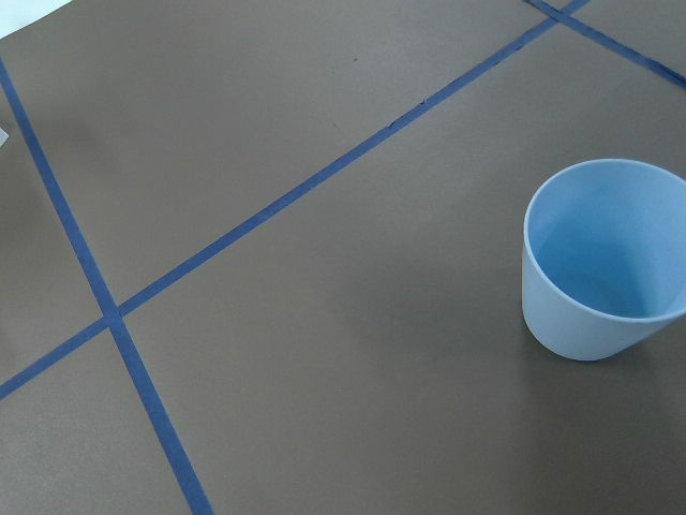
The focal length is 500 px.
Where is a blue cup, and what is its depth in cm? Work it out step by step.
Position in the image: (604, 256)
Edges: (604, 159), (604, 357)
Size in pixels = 357 - 159 = 198 px
Actual size ≈ 9.4 cm
Distance from the camera = focal length * actual size / size in pixels = 500 * 9.4 / 198 = 23.7 cm
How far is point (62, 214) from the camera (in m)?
0.384
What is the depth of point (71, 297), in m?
0.344
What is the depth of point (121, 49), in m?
0.477
